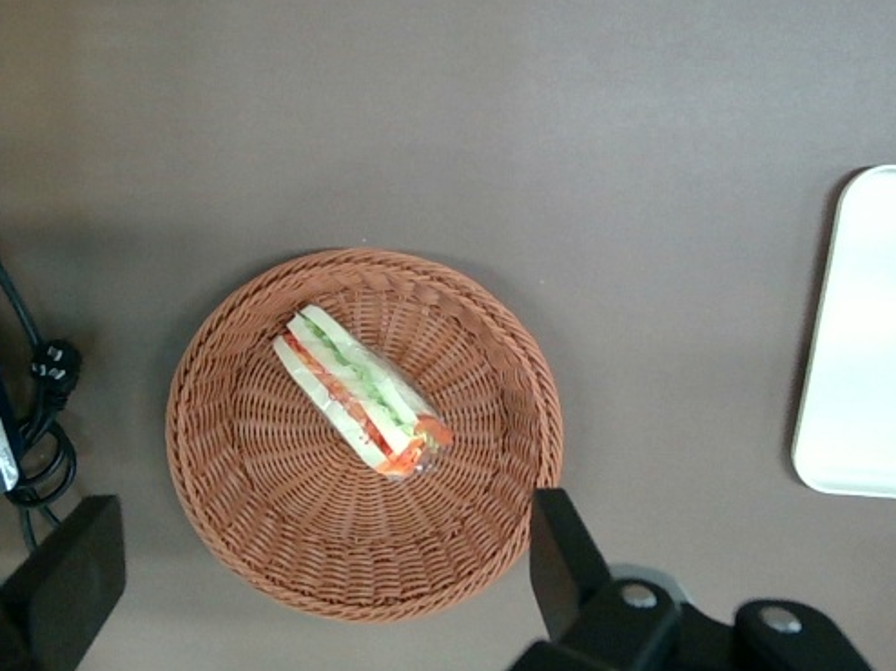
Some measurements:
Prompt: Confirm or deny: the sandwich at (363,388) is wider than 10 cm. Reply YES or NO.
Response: NO

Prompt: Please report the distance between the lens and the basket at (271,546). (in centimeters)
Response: Roughly 56.1 cm from the viewpoint.

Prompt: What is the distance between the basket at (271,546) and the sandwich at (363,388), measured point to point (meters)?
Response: It's about 0.186 m.

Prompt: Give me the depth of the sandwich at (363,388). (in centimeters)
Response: The depth is 47.3 cm.

